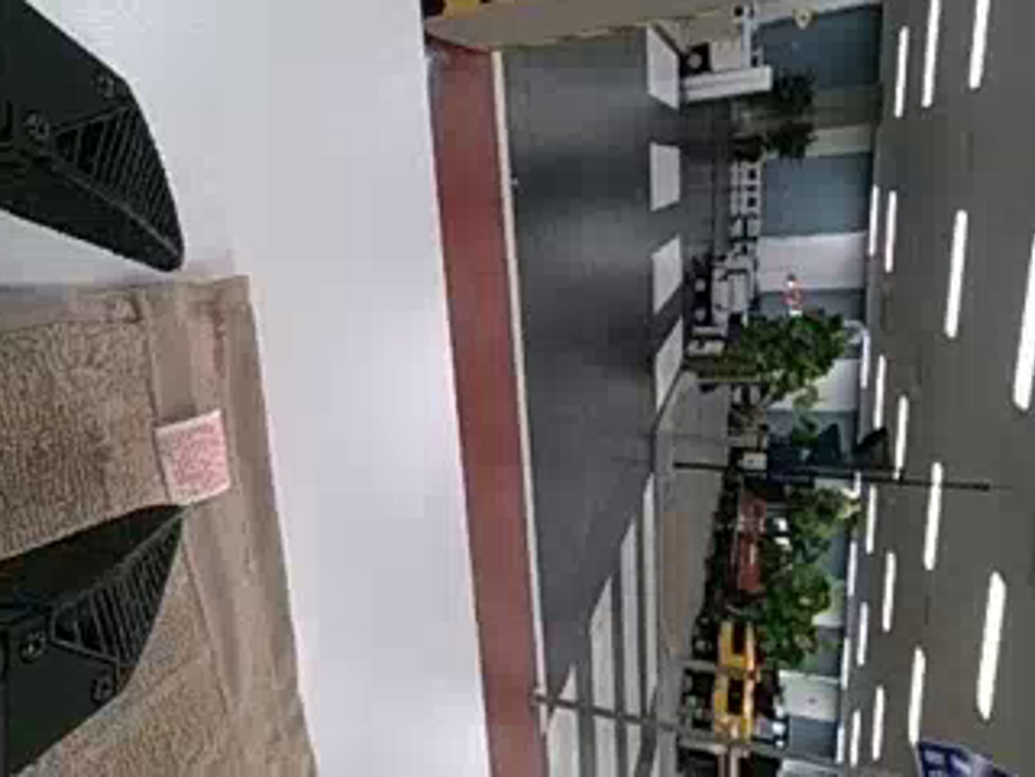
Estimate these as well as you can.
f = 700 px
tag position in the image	(x=192, y=454)
